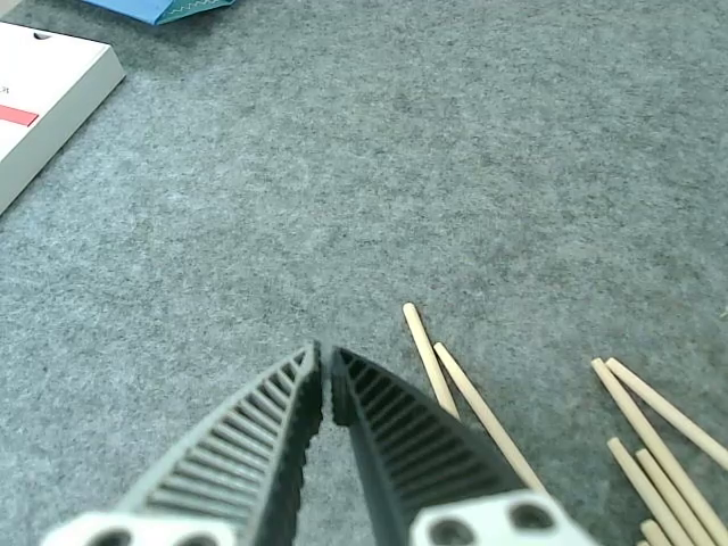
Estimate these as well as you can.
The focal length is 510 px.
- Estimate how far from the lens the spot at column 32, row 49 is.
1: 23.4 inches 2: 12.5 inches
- 2
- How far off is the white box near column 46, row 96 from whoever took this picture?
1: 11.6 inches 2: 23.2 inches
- 1
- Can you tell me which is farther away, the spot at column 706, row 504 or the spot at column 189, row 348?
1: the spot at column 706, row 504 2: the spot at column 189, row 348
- 2
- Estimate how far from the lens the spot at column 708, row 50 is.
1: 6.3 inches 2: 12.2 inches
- 2
